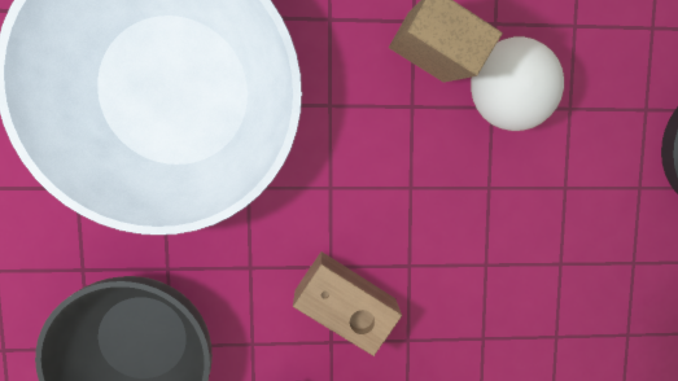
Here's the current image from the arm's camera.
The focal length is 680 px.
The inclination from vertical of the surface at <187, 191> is 31 deg.
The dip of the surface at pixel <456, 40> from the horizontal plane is 0 deg.
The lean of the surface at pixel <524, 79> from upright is 82 deg.
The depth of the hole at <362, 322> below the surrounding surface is 1 centimetre.
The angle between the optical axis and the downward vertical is 7 deg.
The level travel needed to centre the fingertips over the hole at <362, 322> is 7 centimetres.
